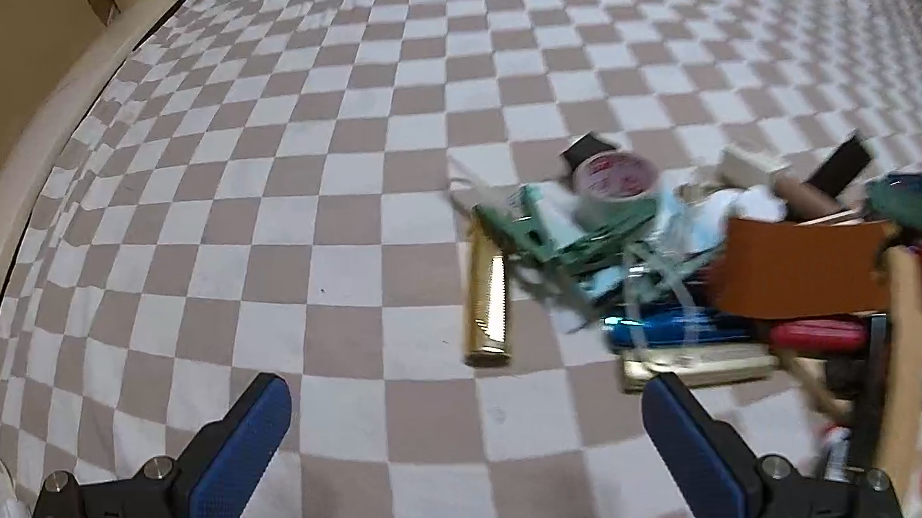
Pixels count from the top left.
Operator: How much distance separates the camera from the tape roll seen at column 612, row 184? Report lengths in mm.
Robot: 198 mm
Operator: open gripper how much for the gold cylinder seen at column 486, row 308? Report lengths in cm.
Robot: 2.1 cm
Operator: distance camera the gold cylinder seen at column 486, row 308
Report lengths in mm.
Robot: 192 mm
